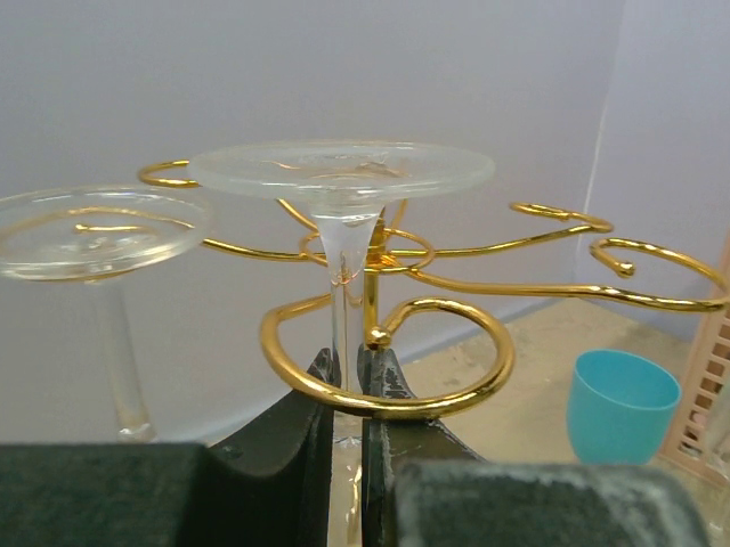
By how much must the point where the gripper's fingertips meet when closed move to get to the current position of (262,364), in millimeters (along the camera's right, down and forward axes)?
(-123, 84, 451)

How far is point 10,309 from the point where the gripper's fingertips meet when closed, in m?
0.412

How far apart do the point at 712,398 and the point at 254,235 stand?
0.506m

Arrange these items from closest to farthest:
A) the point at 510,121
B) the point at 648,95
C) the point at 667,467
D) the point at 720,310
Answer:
the point at 720,310 → the point at 667,467 → the point at 510,121 → the point at 648,95

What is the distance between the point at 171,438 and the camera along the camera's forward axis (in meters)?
0.552

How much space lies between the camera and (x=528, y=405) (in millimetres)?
619

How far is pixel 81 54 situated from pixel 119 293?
208 mm

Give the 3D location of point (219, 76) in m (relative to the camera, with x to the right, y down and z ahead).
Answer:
(-0.137, -0.185, 0.469)

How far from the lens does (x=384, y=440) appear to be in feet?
0.274

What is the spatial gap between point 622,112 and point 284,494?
95.5 cm

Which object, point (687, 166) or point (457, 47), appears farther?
point (687, 166)

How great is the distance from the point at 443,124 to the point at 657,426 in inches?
17.58

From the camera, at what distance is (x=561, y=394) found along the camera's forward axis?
2.089 feet

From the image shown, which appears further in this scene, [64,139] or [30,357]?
[30,357]

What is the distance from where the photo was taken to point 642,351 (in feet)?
2.442

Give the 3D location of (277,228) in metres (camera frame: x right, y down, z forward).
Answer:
(-0.097, -0.050, 0.555)

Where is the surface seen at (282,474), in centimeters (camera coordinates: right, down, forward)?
(-1.1, 2.7, 6.6)

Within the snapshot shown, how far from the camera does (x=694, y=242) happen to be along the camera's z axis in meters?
0.788

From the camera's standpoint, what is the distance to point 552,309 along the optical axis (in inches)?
34.53

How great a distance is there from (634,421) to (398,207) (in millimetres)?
365

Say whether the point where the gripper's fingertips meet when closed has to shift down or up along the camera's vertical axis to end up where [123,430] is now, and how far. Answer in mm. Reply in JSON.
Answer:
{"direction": "down", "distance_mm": 133}

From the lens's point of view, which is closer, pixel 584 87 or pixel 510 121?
pixel 510 121

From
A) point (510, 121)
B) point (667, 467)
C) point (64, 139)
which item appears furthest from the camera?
point (510, 121)

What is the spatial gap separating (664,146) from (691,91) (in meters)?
0.090

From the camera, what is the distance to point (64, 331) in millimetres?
460

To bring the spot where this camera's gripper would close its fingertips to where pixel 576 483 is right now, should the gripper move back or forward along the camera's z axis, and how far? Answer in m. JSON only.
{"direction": "back", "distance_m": 0.116}

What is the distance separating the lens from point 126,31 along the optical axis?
0.414m
